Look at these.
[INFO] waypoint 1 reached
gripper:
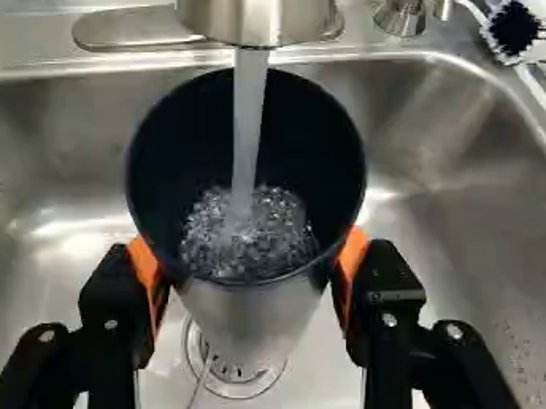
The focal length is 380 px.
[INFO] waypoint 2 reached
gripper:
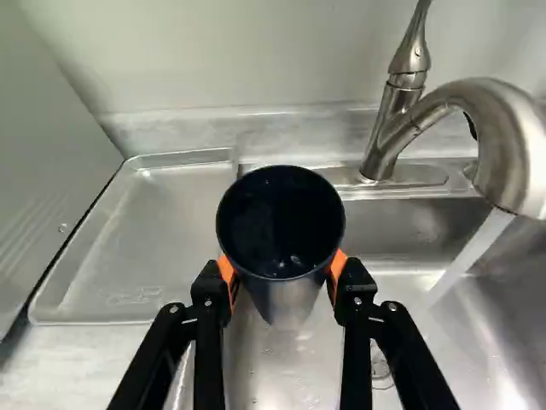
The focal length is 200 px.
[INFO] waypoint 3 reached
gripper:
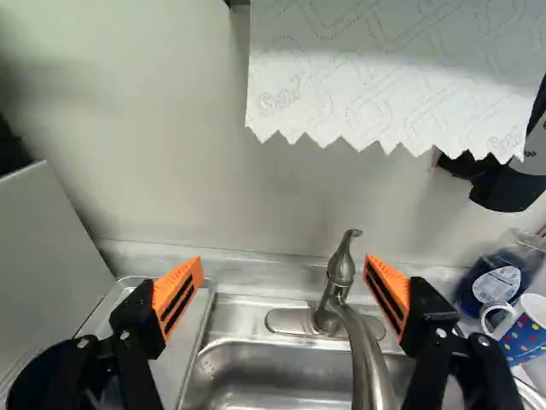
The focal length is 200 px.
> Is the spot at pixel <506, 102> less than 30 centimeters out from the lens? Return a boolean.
true
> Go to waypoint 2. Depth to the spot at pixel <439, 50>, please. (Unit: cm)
31.7 centimeters
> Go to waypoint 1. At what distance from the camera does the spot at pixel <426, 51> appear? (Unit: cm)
37.2 centimeters
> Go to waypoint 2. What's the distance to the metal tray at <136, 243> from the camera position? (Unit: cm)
31.6 centimeters
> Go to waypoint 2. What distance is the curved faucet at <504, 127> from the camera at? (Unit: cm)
12.2 centimeters
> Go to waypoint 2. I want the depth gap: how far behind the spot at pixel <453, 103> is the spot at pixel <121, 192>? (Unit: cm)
21.4 centimeters
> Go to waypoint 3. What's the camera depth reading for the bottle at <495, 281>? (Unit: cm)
39.4 centimeters
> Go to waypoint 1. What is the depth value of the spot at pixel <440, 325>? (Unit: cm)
13.2 centimeters
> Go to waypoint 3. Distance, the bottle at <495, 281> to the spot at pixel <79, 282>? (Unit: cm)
80.1 centimeters
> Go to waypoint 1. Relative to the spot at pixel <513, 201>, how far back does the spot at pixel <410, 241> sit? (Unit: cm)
12.2 centimeters
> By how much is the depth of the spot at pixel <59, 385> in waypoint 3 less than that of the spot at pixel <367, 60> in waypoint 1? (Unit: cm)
28.3 centimeters
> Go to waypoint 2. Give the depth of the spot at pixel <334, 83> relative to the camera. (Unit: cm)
35.6 centimeters
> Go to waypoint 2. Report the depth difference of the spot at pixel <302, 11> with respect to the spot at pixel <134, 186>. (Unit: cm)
-11.5 centimeters
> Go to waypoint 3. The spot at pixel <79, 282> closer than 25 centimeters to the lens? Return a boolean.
false
